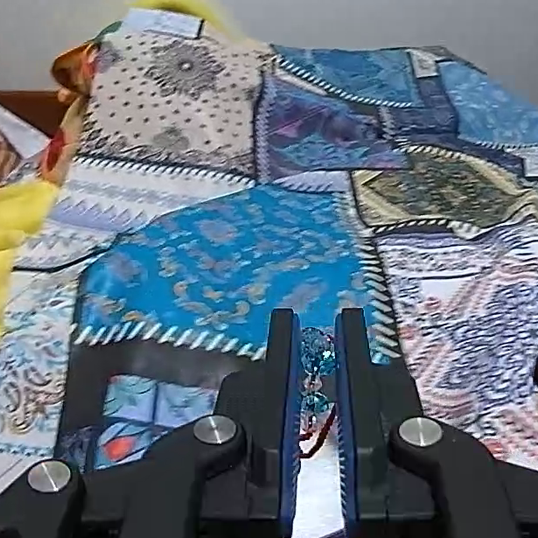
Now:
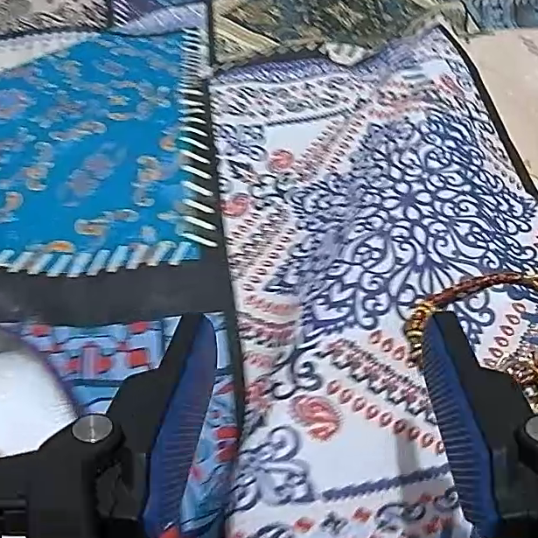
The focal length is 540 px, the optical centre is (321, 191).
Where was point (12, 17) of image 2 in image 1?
[171, 149]
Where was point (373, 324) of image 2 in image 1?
[522, 401]
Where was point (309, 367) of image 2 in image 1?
[489, 424]
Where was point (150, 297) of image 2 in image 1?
hidden
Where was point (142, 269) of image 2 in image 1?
hidden
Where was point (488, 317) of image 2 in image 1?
out of view
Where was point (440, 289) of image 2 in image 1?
out of view
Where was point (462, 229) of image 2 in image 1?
out of view
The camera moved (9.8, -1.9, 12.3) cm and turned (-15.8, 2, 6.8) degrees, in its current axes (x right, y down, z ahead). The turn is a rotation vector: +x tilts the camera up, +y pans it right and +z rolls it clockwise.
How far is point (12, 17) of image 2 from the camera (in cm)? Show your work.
In image 1: (171, 149)
Lens distortion: too large to triangulate
Estimated depth ≈ 45.7 cm
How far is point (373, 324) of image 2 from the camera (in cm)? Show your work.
In image 1: (522, 401)
Lens distortion: too large to triangulate
Estimated depth ≈ 18.4 cm
